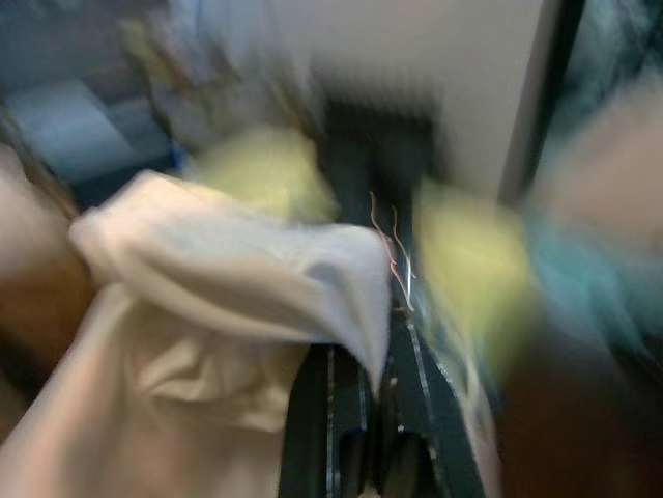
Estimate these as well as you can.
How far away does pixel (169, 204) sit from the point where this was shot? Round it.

Pixel (169, 204) is at a depth of 4in.

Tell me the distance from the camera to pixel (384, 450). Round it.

Pixel (384, 450) appears at a camera distance of 3in.

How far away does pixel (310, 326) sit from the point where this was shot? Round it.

The scene depth at pixel (310, 326) is 3in.

